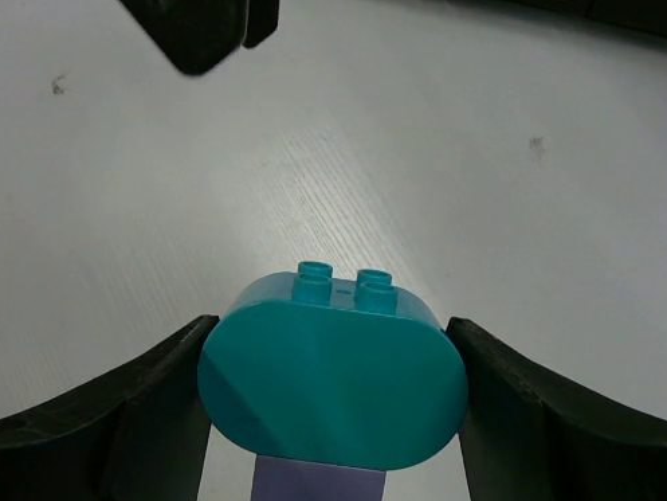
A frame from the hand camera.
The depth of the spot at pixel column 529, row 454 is 84mm.
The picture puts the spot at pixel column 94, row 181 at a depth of 351mm.
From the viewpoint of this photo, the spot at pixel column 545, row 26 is 451mm away.
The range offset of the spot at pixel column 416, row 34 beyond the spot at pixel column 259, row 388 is 311mm.
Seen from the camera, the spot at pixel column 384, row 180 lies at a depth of 378mm.
